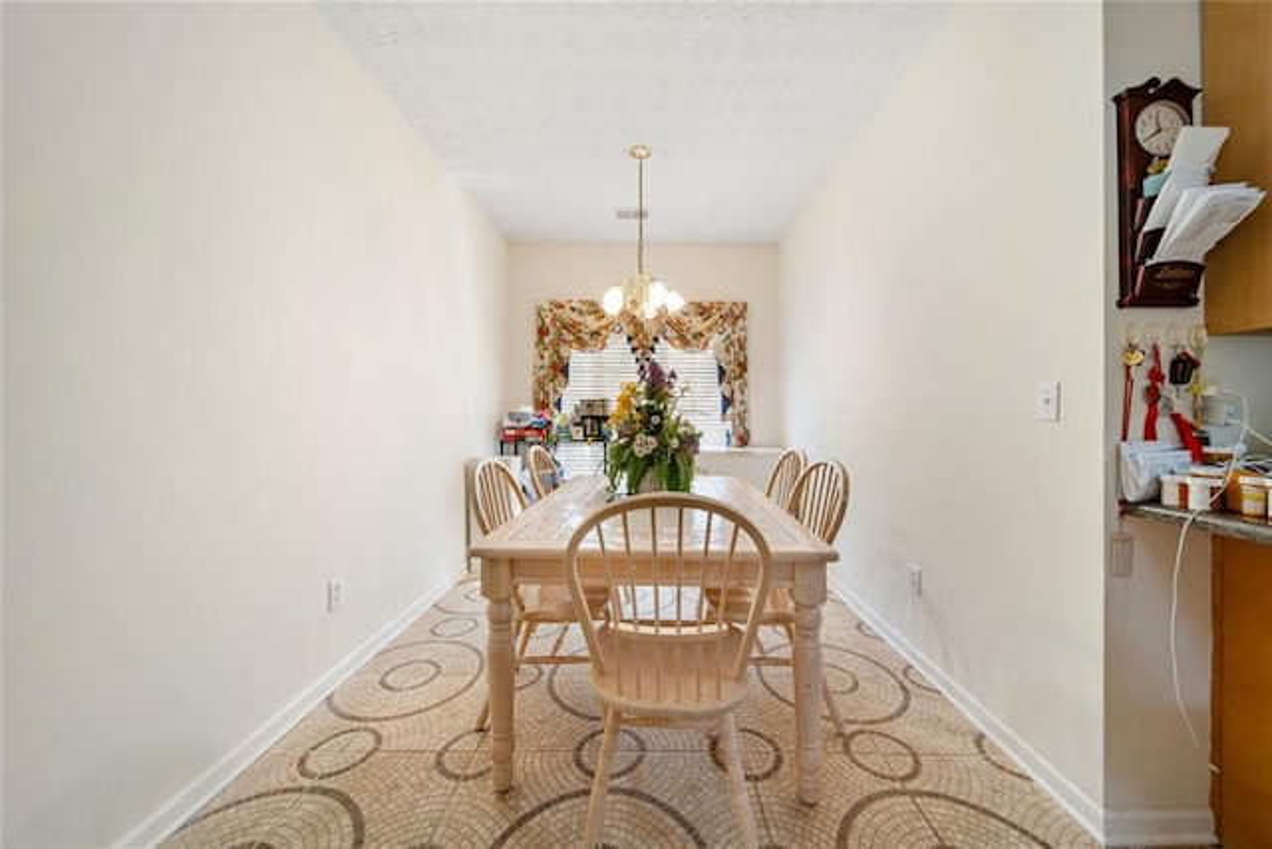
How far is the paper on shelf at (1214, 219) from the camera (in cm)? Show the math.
Edges: (1149, 263), (1266, 193)
Actual size ~ 30.9 cm
Apparent size = sqrt((1266 - 1149)**2 + (263 - 193)**2) = 136 px
Focal length ~ 500 px
Distance = focal length * actual size / apparent size = 500 * 30.9 / 136 = 113.6 cm
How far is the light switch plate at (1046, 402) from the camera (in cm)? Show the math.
Edges: (1048, 381), (1047, 421)
Actual size ~ 11.5 cm
Apparent size = sqrt((1048 - 1047)**2 + (421 - 381)**2) = 40 px
Distance = focal length * actual size / apparent size = 500 * 11.5 / 40 = 143.8 cm
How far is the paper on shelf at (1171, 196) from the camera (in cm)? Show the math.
Edges: (1207, 165), (1141, 231)
Actual size ~ 21.7 cm
Apparent size = sqrt((1207 - 1141)**2 + (231 - 165)**2) = 93 px
Distance = focal length * actual size / apparent size = 500 * 21.7 / 93 = 116.7 cm
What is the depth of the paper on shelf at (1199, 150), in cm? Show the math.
Edges: (1169, 167), (1229, 127)
Actual size ~ 16.5 cm
Apparent size = sqrt((1229 - 1169)**2 + (167 - 127)**2) = 72 px
Distance = focal length * actual size / apparent size = 500 * 16.5 / 72 = 114.6 cm
